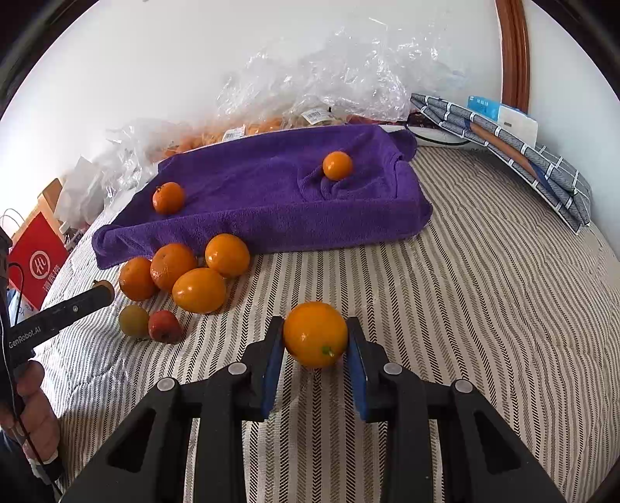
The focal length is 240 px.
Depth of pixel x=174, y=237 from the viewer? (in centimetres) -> ~18.5 centimetres
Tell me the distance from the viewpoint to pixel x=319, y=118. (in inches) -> ~13.6 inches
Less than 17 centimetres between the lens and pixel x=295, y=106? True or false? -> false
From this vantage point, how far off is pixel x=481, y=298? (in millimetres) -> ~133 millimetres
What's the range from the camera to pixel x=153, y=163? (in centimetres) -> ~34.2 centimetres
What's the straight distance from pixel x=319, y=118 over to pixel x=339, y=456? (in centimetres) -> ~42.1 centimetres
